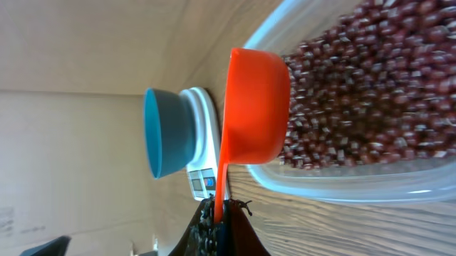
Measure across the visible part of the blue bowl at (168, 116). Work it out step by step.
True size ≈ 13.7 cm
Edges: (167, 92), (172, 172)
Size in pixels = sqrt((172 - 167)^2 + (172 - 92)^2) = 80 px
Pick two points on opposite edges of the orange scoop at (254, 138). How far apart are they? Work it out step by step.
True size ≈ 2.8 cm
Edges: (222, 135), (283, 141)
Size in pixels = sqrt((283 - 222)^2 + (141 - 135)^2) = 61 px
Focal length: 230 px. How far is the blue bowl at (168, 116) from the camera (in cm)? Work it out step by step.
Distance = focal length * true size / size in pixels = 230 * 13.7 / 80 = 39.4 cm
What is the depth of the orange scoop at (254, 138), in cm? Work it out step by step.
Distance = focal length * true size / size in pixels = 230 * 2.8 / 61 = 10.6 cm
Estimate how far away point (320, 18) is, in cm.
13.9
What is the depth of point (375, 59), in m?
0.131
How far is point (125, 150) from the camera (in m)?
1.104
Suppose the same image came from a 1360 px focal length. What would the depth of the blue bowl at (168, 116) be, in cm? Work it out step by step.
Distance = focal length * true size / size in pixels = 1360 * 13.7 / 80 = 232.9 cm
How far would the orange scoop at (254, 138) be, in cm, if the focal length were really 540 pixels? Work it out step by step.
Distance = focal length * true size / size in pixels = 540 * 2.8 / 61 = 24.8 cm
